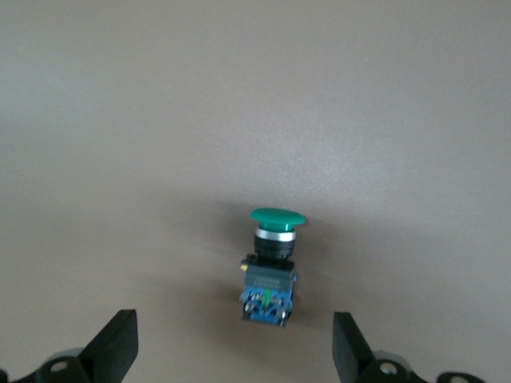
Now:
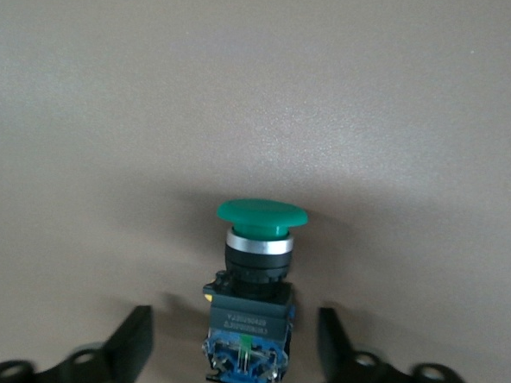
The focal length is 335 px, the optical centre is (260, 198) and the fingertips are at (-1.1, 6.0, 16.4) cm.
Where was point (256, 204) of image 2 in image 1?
[273, 210]
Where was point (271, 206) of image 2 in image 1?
[282, 212]
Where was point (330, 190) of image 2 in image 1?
[326, 206]
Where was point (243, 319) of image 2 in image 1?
[265, 280]
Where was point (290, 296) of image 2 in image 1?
[293, 268]
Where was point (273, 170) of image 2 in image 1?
[283, 190]
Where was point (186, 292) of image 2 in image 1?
[219, 272]
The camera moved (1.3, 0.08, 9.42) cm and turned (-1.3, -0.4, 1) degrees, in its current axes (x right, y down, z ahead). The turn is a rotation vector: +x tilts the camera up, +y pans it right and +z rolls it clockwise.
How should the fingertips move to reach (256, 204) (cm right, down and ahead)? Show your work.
Match in image 1: (273, 210)
Lens distortion: small
Corrected for the turn = (273, 210) rotated by (1.3, 0.4, -1) degrees = (275, 202)
Disparity in x = 275 - 256 = 19 px
Pixels from centre = 275 - 260 = 15 px
Depth = (focal length × move right - pixels from centre × move ahead) / disparity = (335 × 1.3 - 15 × 9.42) / 19 = (435.5 - 141.3) / 19 = 294.2 / 19 = 15.5 cm
Right of the camera = (x - centre x) × depth / focal length = (256 - 260) × 15.5 / 335 = -0.2 cm
Down from the camera = (y - centre y) × depth / focal length = (204 - 198) × 15.5 / 335 = 0.3 cm
From the fingertips = (right, down, depth) - fingertips = (-0.2, 0.3, 15.5) - (-1.1, 6.0, 16.4) = (0.9, -5.7, -0.9) cm
Is that point where the fingertips would close? no
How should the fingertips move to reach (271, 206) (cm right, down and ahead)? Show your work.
Match in image 1: (282, 212)
Lens distortion: small
Corrected for the turn = (282, 212) rotated by (1.3, 0.4, -1) degrees = (285, 204)
Disparity in x = 285 - 271 = 14 px
Pixels from centre = 285 - 260 = 25 px
Depth = (focal length × move right - pixels from centre × move ahead) / disparity = (335 × 1.3 - 25 × 9.42) / 14 = (435.5 - 235.5) / 14 = 200 / 14 = 14.3 cm
Right of the camera = (x - centre x) × depth / focal length = (271 - 260) × 14.3 / 335 = 0.5 cm
Down from the camera = (y - centre y) × depth / focal length = (206 - 198) × 14.3 / 335 = 0.3 cm
From the fingertips = (right, down, depth) - fingertips = (0.5, 0.3, 14.3) - (-1.1, 6.0, 16.4) = (1.6, -5.7, -2.1) cm
Is that point where the fingertips would close? no
